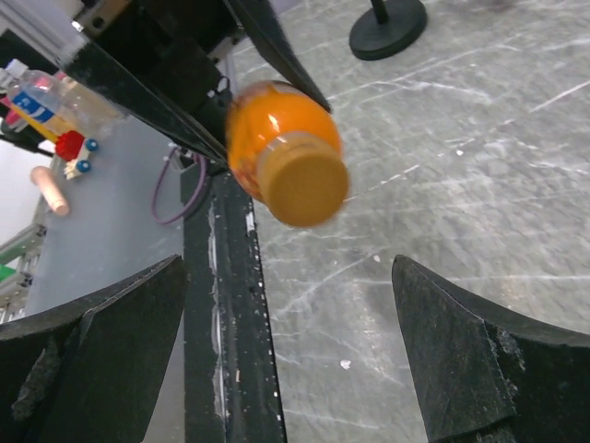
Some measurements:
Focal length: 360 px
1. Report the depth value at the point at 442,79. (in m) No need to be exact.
About 0.44 m from the camera.
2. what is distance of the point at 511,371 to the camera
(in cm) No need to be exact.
About 6 cm from the camera.
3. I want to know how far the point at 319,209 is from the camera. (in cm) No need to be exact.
Roughly 16 cm.
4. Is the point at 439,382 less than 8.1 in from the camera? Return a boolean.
true
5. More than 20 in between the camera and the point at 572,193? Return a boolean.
false
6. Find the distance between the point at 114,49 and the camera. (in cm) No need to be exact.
I'd say 21 cm.
